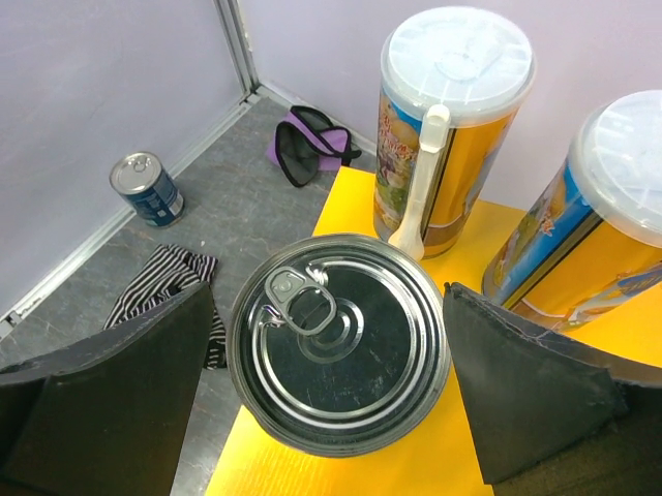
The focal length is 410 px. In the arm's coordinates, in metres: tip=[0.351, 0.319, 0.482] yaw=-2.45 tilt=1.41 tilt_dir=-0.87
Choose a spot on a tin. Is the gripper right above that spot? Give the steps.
Tin: pixel (338, 355)
Spot straight below the gripper: (327, 302)
Offset right in the picture ≈ 0.004 m
Offset up in the picture ≈ -0.019 m
Picture right, in the arm's axes = (cos(yaw), sin(yaw)) = (cos(-2.45), sin(-2.45)) = (-0.770, -0.638)
Picture up, in the arm's axes = (-sin(yaw), cos(yaw)) = (0.638, -0.770)
Move = offset right * picture right + offset up * picture up = 0.004 * (-0.770, -0.638) + (-0.019) * (0.638, -0.770) = (-0.015, 0.012) m
New position = tip + move = (0.351, 0.319) + (-0.015, 0.012) = (0.336, 0.331) m
Length of the move = sqrt((-0.015)^2 + 0.012^2) = 0.019 m
Lined up (within 0.02 m)? 0.019 < 0.02, so yes
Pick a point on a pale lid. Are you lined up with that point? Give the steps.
Pale lid: pixel (458, 57)
Spot straight below the gripper: (327, 302)
Offset right in the picture ≈ 0.058 m
Offset up in the picture ≈ 0.095 m
Picture right, in the arm's axes = (cos(yaw), sin(yaw)) = (cos(-2.45), sin(-2.45)) = (-0.770, -0.638)
Picture up, in the arm's axes = (-sin(yaw), cos(yaw)) = (0.638, -0.770)
Move = offset right * picture right + offset up * picture up = 0.058 * (-0.770, -0.638) + 0.095 * (0.638, -0.770) = (0.016, -0.110) m
New position = tip + move = (0.351, 0.319) + (0.016, -0.110) = (0.367, 0.209) m
Length of the move = sqrt(0.016^2 + (-0.110)^2) = 0.111 m
Lined up (within 0.02 m)? 0.111 >= 0.02, so no
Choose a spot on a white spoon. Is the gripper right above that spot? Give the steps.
White spoon: pixel (405, 238)
Spot straight below the gripper: (327, 302)
Offset right in the picture ≈ 0.043 m
Offset up in the picture ≈ 0.066 m
Picture right, in the arm's axes = (cos(yaw), sin(yaw)) = (cos(-2.45), sin(-2.45)) = (-0.770, -0.638)
Picture up, in the arm's axes = (-sin(yaw), cos(yaw)) = (0.638, -0.770)
Move = offset right * picture right + offset up * picture up = 0.043 * (-0.770, -0.638) + 0.066 * (0.638, -0.770) = (0.009, -0.078) m
New position = tip + move = (0.351, 0.319) + (0.009, -0.078) = (0.360, 0.241) m
Length of the move = sqrt(0.009^2 + (-0.078)^2) = 0.079 m
Lined up (within 0.02 m)? 0.079 >= 0.02, so no
